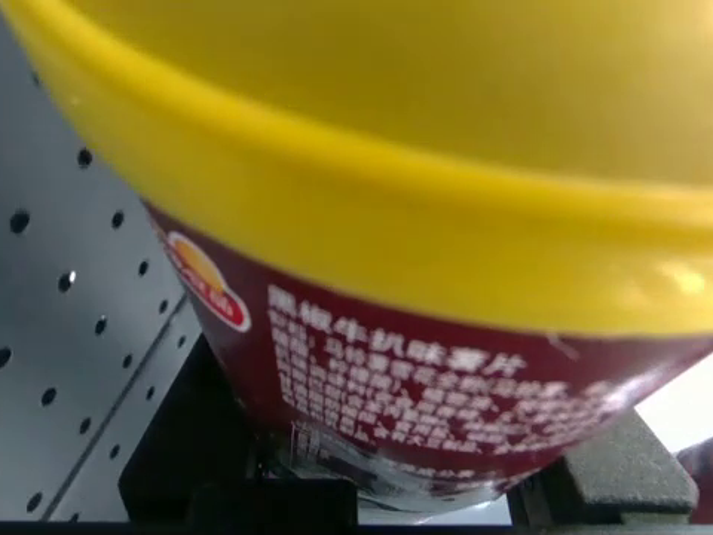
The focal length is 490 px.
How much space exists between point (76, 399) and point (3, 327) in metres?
0.040

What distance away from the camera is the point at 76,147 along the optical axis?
0.113 meters

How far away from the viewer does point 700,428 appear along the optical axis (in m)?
0.248

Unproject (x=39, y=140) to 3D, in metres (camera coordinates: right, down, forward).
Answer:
(-0.066, -0.026, 0.101)

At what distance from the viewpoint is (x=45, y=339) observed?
0.390 ft

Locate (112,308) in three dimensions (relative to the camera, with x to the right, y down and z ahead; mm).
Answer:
(-71, 12, 142)

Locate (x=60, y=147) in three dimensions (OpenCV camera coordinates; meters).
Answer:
(-0.065, -0.026, 0.108)

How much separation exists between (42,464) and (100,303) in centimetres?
4.5

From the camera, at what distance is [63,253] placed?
117mm

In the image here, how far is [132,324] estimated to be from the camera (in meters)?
0.155

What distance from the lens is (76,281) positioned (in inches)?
4.89

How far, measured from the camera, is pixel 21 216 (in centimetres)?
10.2

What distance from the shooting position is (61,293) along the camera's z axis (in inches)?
4.74

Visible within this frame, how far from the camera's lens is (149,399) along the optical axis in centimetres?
18.0

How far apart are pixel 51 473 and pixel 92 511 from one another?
34mm
